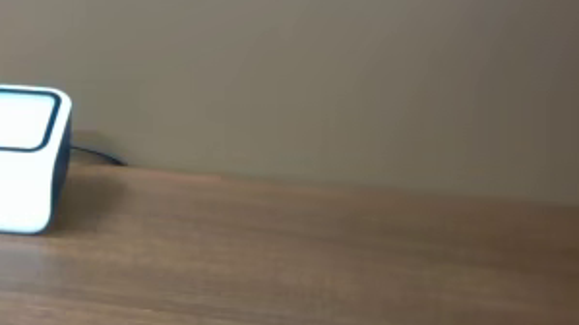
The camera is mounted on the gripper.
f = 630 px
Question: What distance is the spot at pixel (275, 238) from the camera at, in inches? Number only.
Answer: 20.8

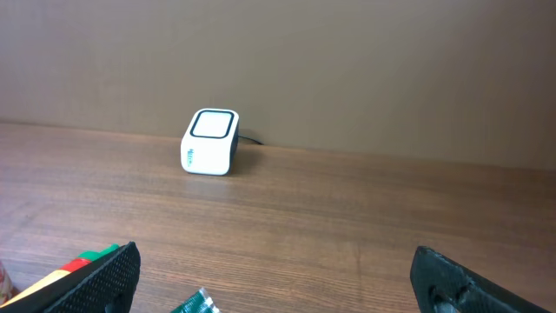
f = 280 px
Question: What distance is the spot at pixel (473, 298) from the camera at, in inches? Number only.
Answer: 2.6

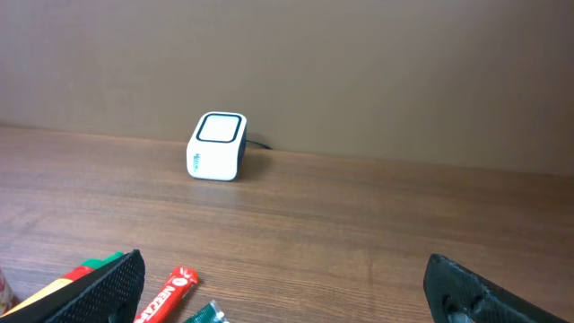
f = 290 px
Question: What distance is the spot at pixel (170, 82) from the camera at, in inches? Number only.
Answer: 24.0

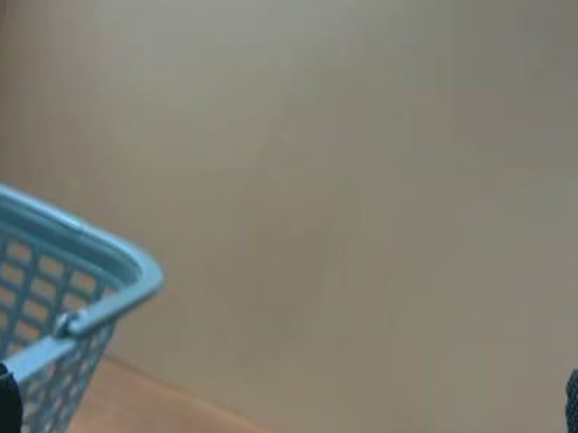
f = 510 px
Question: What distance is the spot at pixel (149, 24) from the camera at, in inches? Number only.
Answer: 27.6

